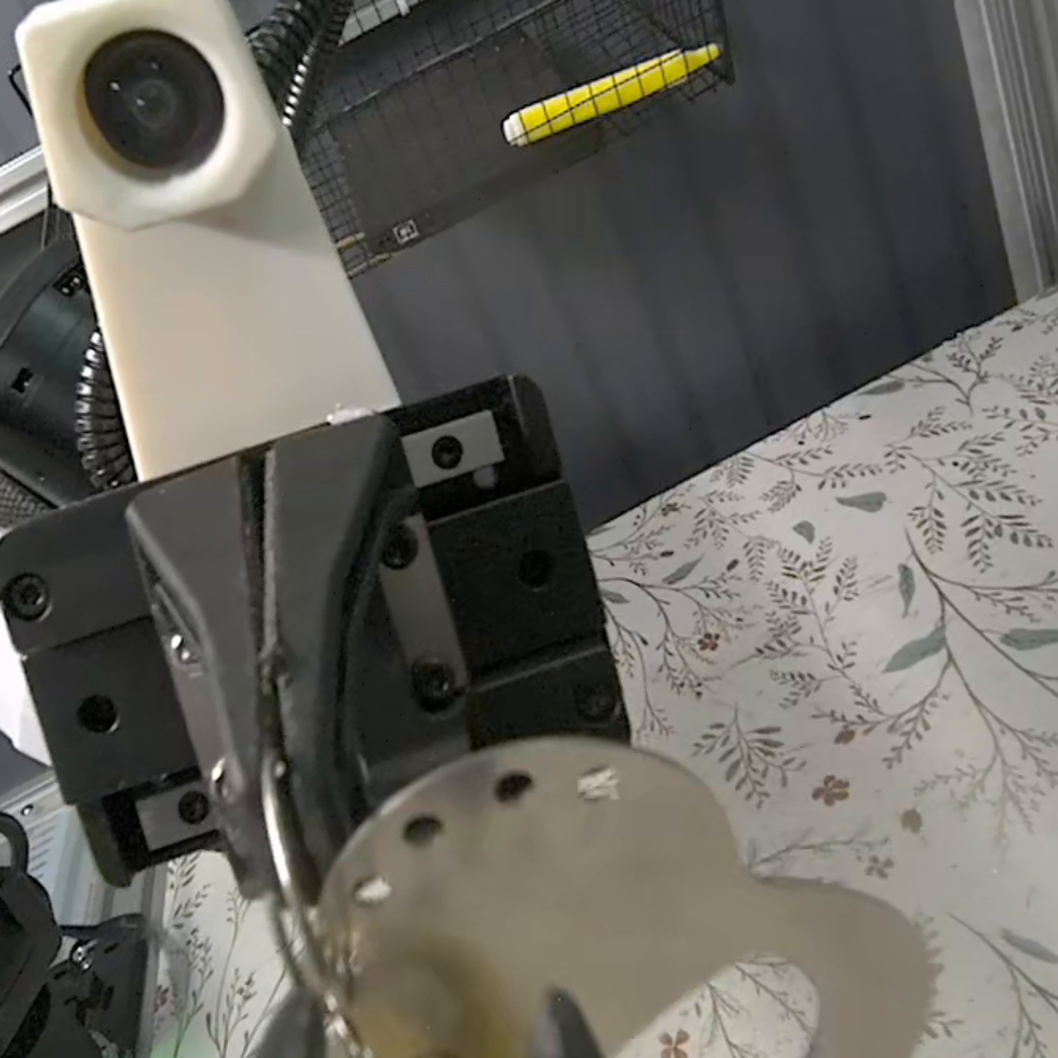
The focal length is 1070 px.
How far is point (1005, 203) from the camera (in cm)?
78.2
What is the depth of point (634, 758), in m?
0.103
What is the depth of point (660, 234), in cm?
75.5
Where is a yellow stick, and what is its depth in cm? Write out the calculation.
Location: (666, 70)
Edge pixels: (502, 134), (721, 51)
Apparent size = √((721 - 502)² + (134 - 51)²) = 234 px
Physical size ≈ 12.2 cm
Distance = focal length × physical size / apparent size = 1070 × 12.2 / 234 = 55.8 cm
